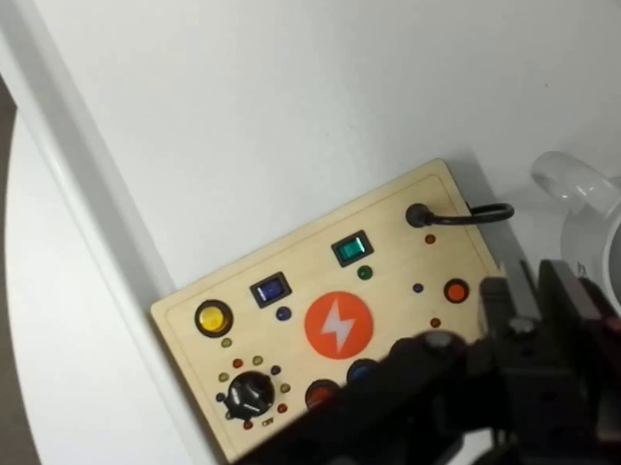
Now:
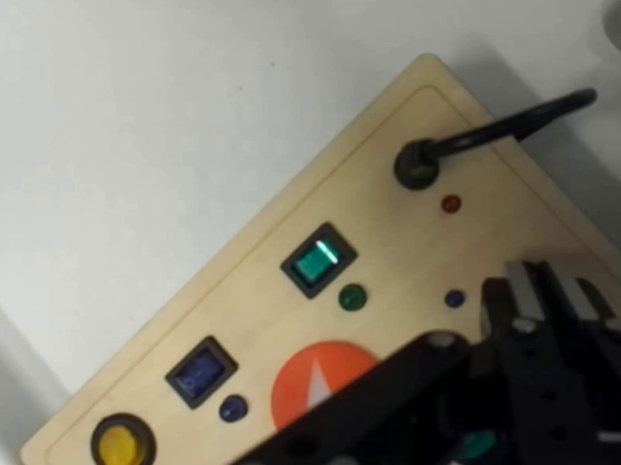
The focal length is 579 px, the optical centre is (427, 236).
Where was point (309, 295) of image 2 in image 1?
[342, 265]
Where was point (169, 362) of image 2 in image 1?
[253, 280]
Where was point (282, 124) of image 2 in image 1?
[346, 162]
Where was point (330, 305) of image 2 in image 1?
[352, 273]
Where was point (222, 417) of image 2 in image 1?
[277, 316]
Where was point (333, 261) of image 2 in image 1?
[362, 250]
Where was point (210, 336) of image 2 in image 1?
[280, 272]
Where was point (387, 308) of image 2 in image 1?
[381, 283]
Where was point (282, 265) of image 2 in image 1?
[332, 246]
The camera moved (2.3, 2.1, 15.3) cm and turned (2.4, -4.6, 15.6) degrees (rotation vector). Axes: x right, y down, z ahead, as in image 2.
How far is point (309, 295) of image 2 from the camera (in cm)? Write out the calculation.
Same point in image 1: (342, 265)
Lens distortion: small
Corrected for the turn = (342, 265) rotated by (-2.4, 4.6, -15.6) degrees = (402, 304)
Shift in x = 402 - 309 = 93 px
Pixels from centre = 402 - 427 = -25 px
Depth = (focal length * move right - pixels from centre * move ahead) / shift = (579 * 2.3 - (-25) * 15.3) / 93 = (1331.7 - (-382.5)) / 93 = 1714.2 / 93 = 18.4 cm
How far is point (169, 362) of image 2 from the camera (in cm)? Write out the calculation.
Same point in image 1: (253, 280)
Lens distortion: small
Corrected for the turn = (253, 280) rotated by (-2.4, 4.6, -15.6) degrees = (322, 342)
Shift in x = 322 - 169 = 153 px
Pixels from centre = 322 - 427 = -105 px
Depth = (focal length * move right - pixels from centre * move ahead) / shift = (579 * 2.3 - (-105) * 15.3) / 153 = (1331.7 - (-1606.5)) / 153 = 2938.2 / 153 = 19.2 cm
